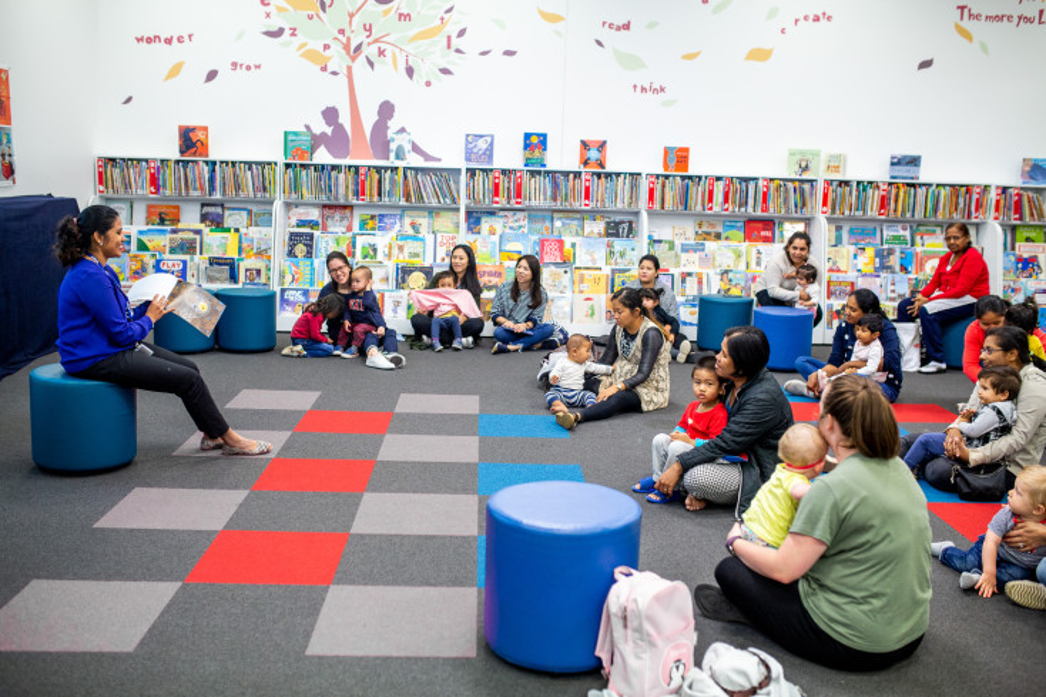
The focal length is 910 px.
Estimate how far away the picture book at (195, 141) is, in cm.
864.8
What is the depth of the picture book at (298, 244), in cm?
878.1
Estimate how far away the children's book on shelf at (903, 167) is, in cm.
895.3
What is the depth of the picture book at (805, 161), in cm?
891.4
